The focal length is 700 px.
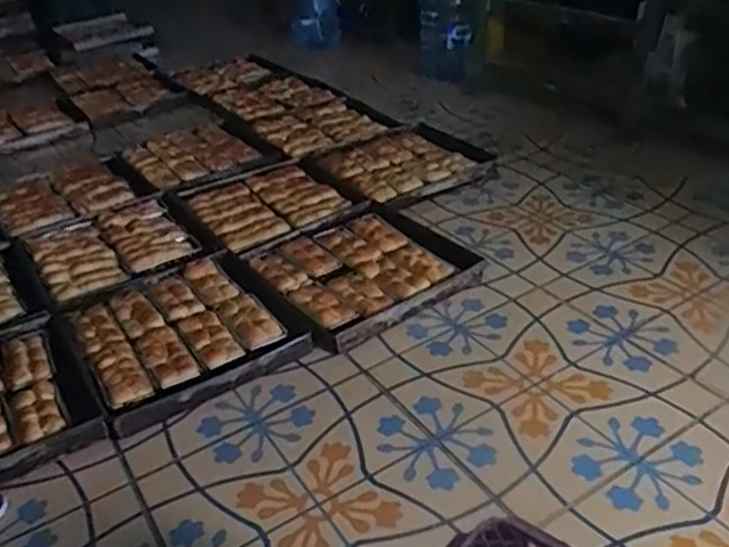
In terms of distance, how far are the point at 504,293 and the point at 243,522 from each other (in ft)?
2.655

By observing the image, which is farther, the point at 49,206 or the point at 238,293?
the point at 49,206

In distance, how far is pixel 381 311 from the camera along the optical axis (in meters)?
1.559

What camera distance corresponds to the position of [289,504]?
1199mm

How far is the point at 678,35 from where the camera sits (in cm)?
221.3

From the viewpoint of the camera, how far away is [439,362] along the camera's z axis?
4.843ft

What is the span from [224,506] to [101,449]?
0.977 ft

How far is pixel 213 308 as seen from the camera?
1609mm

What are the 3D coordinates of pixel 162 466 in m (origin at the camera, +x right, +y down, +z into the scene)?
(-0.377, 0.360, 1.306)

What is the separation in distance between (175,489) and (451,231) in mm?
1005

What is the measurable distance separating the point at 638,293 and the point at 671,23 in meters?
1.049

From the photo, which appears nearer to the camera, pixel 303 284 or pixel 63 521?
pixel 63 521

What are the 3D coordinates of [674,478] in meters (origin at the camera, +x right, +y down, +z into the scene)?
(0.525, 0.346, 1.185)

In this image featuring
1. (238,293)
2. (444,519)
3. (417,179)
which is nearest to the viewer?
(444,519)

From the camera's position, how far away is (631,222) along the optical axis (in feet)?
6.253

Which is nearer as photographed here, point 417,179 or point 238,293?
point 238,293

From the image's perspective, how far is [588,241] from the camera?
1840mm

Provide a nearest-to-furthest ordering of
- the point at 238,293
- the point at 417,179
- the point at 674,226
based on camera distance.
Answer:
1. the point at 238,293
2. the point at 674,226
3. the point at 417,179

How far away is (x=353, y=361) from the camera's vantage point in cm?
148.2

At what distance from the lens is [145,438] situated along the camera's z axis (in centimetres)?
135.8

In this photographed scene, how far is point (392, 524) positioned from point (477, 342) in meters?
0.500

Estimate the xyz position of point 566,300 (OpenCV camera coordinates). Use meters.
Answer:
(0.472, 0.063, 1.636)

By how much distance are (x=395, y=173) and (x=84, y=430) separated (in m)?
1.139
